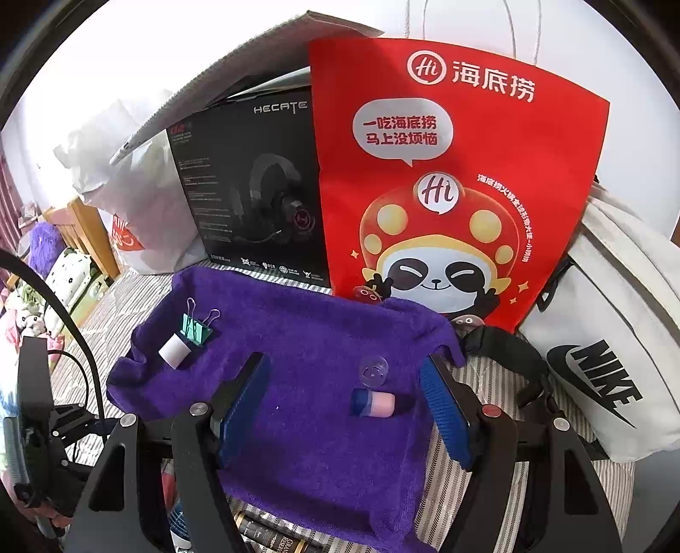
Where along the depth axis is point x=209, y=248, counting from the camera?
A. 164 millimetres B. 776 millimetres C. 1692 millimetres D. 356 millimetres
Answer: D.
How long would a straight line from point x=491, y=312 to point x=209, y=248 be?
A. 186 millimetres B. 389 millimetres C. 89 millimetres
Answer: B.
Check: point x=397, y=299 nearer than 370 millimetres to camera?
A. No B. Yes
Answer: B.
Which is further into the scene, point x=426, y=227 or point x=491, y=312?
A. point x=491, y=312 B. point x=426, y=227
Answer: A.
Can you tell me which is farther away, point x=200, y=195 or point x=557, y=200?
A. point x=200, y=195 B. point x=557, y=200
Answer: A.
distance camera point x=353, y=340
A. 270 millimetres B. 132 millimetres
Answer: A.
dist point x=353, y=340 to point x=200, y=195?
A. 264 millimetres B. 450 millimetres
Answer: A.
